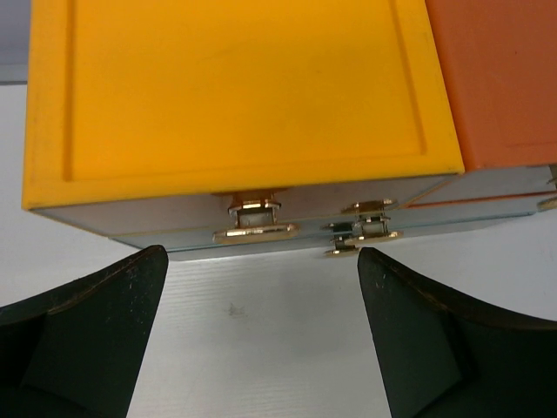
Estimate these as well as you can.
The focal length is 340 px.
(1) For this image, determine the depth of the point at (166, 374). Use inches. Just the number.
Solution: 12.6
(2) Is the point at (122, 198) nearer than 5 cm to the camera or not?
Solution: No.
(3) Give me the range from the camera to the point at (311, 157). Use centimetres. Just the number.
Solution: 12.7
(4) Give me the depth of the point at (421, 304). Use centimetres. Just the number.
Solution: 8.6
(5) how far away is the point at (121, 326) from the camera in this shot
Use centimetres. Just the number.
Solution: 10.8
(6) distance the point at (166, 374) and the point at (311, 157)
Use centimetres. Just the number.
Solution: 28.5
